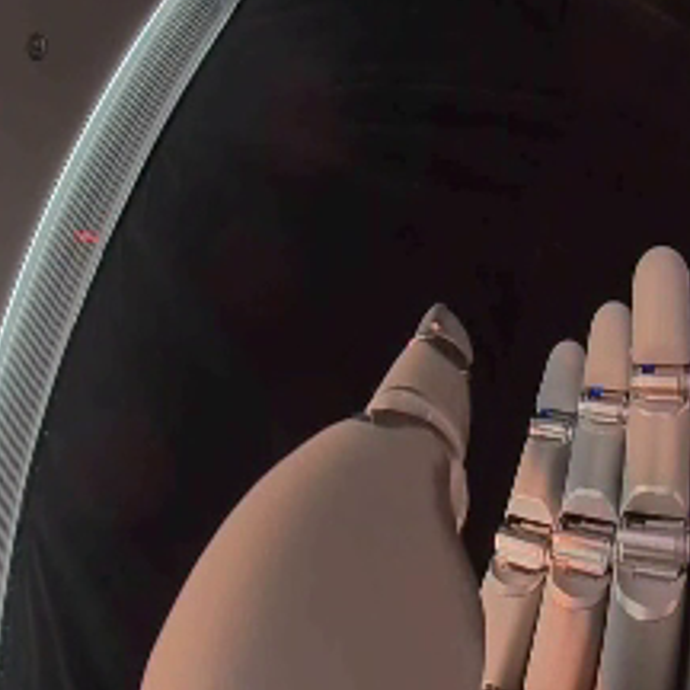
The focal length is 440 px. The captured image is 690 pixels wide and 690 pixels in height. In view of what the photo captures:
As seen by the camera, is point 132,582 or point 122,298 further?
point 122,298

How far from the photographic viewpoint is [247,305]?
2.898 feet

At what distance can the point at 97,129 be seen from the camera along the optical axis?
4.072 ft

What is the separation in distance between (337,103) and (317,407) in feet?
1.910

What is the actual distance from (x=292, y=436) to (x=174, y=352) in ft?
1.256

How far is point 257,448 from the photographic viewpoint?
760 millimetres

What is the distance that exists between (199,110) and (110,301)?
1.715 ft

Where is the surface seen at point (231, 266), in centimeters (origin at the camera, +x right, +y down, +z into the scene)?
(-24.7, -13.9, 94.7)

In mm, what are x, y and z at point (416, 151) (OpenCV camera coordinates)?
(128, -301, 815)

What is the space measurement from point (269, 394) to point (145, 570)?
0.401 m

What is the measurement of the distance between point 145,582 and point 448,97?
3.239 ft

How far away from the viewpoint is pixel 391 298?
729mm

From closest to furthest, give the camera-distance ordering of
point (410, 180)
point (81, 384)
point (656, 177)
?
point (656, 177) → point (410, 180) → point (81, 384)

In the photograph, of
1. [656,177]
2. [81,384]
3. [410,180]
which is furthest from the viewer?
[81,384]

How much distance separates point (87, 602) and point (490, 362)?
3.197ft

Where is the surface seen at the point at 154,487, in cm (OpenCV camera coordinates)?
(-40.5, 22.0, 85.8)

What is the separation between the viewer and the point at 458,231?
0.714 m

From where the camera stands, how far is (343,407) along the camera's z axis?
0.703 meters

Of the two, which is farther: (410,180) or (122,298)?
(122,298)

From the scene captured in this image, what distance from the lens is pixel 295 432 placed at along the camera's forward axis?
2.400ft

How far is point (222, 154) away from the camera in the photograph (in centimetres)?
112.3

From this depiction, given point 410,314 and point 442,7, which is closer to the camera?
point 410,314

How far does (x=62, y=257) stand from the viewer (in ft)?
3.981
